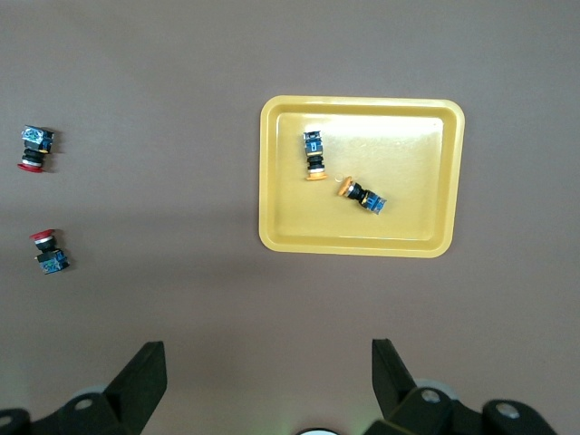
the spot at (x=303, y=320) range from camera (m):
0.664
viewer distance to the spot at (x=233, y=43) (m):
0.590
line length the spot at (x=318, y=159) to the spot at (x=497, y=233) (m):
0.343
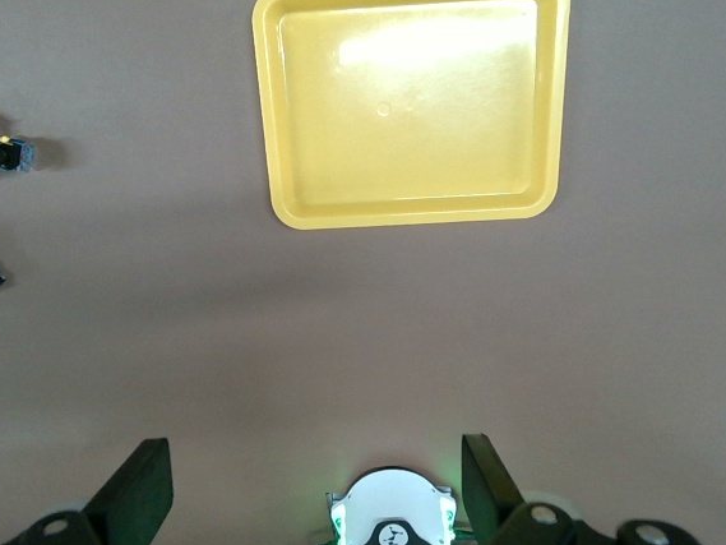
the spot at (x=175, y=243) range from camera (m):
0.620
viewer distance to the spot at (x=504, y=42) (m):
0.547
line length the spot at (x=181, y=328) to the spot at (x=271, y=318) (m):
0.123
